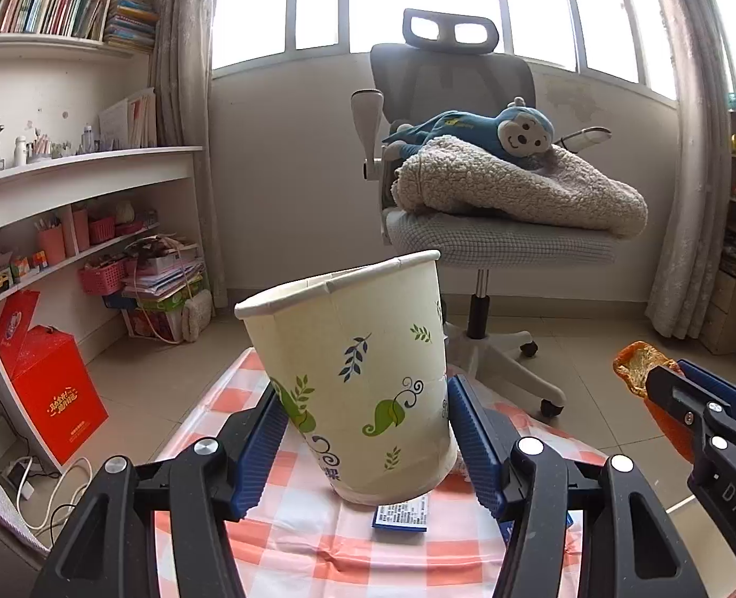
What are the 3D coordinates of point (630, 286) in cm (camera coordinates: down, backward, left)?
(-5.9, -118.0, -122.5)

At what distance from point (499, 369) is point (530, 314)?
621mm

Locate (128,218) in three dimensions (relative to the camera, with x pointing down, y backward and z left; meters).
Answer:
(-0.321, -1.022, 0.944)

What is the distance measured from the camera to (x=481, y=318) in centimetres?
82.5

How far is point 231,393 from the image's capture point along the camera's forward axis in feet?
1.65

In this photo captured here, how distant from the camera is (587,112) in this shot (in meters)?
0.95

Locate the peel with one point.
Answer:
[643, 370]

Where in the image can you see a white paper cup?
(355, 375)

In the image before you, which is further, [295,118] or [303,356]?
[295,118]

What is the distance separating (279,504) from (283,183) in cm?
117.1

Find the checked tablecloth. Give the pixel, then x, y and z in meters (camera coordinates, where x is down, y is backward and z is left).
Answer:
(323,562), at (0.263, -0.249, 0.045)

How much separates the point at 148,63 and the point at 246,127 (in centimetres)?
64.7

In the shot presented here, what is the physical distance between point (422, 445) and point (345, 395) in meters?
0.03

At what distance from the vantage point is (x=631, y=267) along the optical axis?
1148 millimetres

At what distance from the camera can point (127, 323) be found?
1.17m

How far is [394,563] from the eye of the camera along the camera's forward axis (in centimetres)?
24.7

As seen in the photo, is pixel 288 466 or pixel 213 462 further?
pixel 288 466

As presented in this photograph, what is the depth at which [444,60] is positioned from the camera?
0.82 meters

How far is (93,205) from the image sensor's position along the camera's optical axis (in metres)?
0.93

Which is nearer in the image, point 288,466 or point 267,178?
point 288,466
